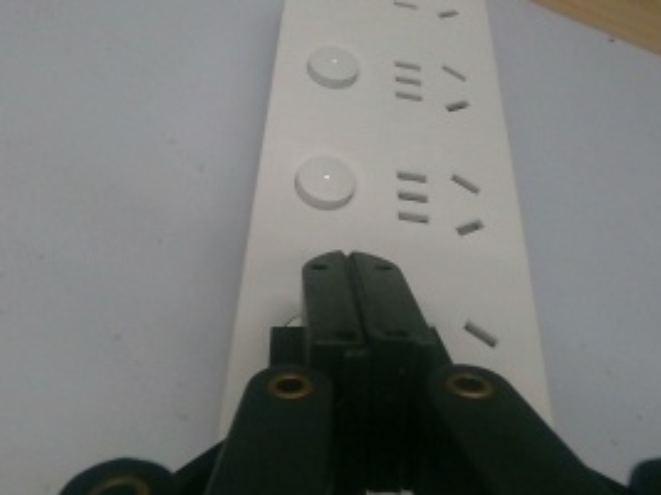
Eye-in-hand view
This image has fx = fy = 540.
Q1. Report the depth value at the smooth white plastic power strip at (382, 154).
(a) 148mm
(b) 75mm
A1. (a) 148mm

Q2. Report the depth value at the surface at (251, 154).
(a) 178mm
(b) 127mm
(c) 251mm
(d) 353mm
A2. (a) 178mm

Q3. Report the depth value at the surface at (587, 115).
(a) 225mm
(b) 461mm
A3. (a) 225mm

